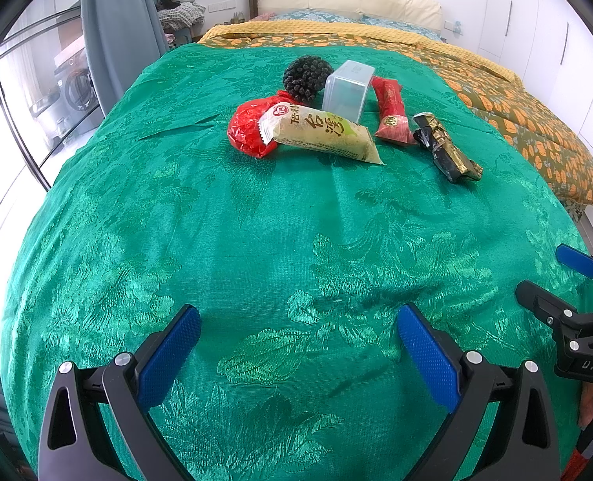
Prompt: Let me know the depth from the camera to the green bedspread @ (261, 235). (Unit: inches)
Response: It's about 5 in away.

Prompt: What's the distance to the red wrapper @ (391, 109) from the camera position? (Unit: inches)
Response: Estimated at 8 in.

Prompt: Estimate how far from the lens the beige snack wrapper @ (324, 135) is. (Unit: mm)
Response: It's roughly 153 mm from the lens.

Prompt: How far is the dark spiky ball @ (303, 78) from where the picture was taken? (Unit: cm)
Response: It's 17 cm away.

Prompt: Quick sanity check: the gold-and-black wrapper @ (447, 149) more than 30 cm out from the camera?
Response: no

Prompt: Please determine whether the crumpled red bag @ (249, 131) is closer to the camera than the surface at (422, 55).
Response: yes

